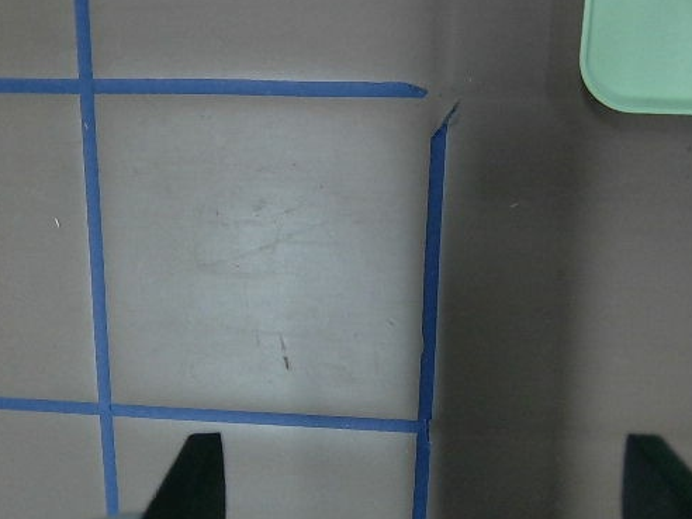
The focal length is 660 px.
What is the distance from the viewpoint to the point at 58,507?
53.4 centimetres

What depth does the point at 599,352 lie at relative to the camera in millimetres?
457

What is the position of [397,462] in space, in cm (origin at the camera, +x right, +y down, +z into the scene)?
(3.8, 15.0, 49.3)

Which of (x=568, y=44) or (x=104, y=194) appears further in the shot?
(x=104, y=194)

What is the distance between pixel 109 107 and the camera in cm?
45.1

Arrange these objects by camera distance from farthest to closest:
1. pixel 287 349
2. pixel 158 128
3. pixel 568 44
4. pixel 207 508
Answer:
pixel 287 349 → pixel 158 128 → pixel 568 44 → pixel 207 508

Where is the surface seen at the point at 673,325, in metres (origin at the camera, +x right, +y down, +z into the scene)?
(0.224, 0.045, 0.446)

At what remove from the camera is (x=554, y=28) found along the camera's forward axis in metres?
0.41

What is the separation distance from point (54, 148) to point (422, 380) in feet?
1.01

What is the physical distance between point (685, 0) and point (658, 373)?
247 mm

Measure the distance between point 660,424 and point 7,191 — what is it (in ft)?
1.62

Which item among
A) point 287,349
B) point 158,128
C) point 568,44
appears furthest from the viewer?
point 287,349

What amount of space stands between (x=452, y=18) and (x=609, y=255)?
0.19 metres

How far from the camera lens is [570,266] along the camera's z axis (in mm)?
444

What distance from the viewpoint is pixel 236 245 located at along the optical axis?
0.46 m

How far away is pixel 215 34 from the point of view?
431 mm

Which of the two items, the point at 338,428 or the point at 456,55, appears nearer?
the point at 456,55

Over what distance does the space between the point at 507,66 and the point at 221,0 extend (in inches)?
7.49

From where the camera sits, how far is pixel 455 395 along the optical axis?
18.70 inches

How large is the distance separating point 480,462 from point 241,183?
0.27 meters

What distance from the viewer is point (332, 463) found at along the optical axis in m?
0.50

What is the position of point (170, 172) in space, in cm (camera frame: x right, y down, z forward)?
(-12.1, -6.0, 45.7)

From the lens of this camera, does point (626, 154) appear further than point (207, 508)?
Yes
